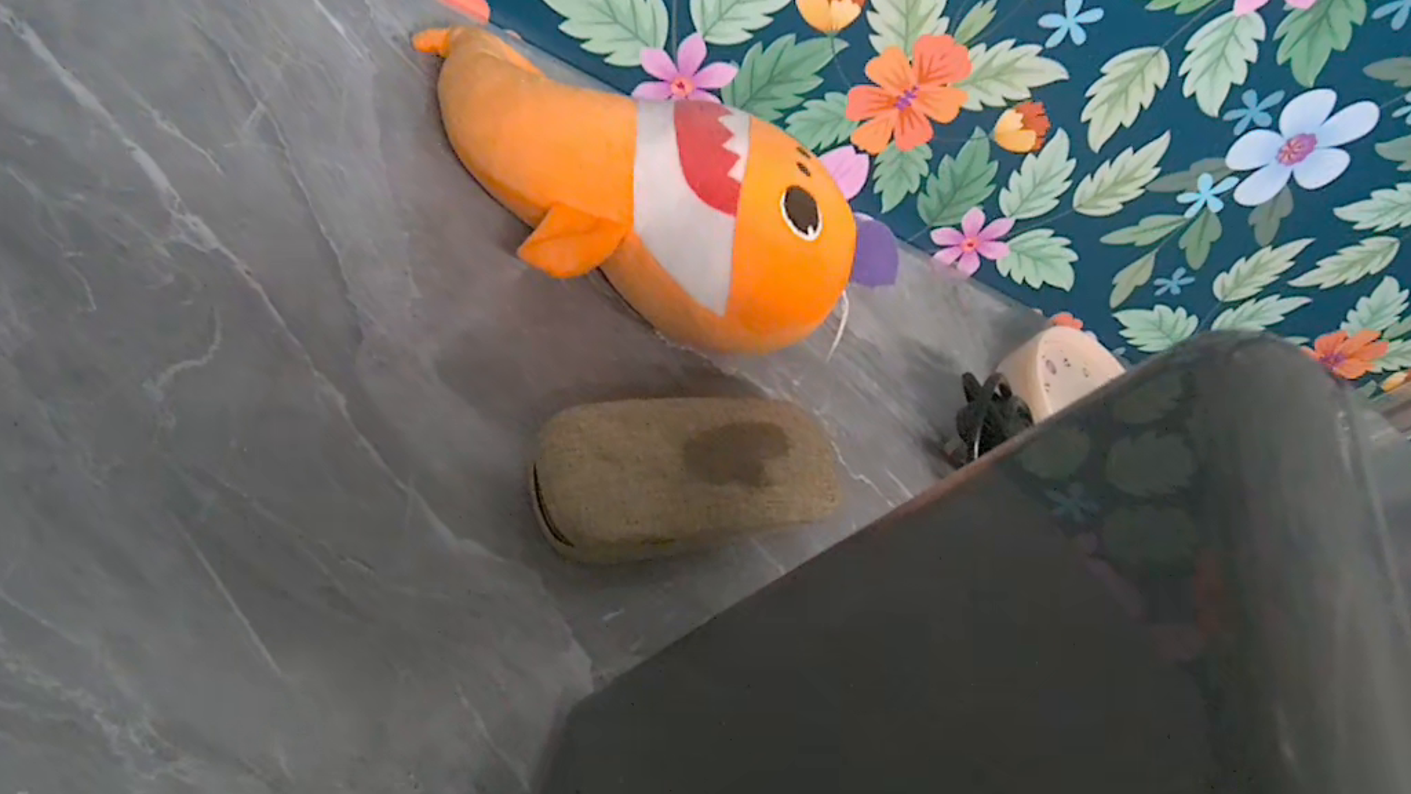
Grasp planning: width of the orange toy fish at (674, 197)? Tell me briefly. The real width of the orange toy fish at (674, 197) is roughly 3.2 inches.
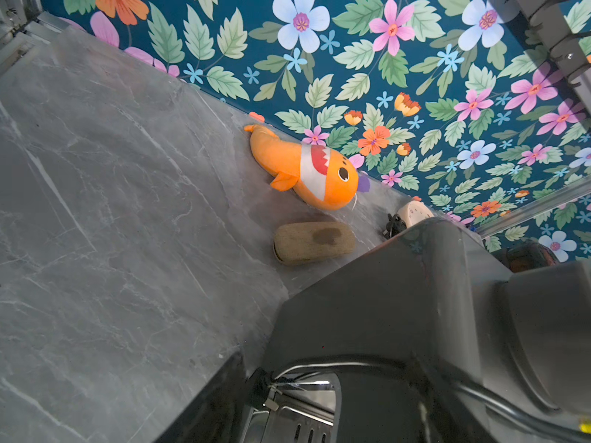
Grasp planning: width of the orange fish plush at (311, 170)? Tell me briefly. The real width of the orange fish plush at (311, 170) is roughly 3.2 inches.
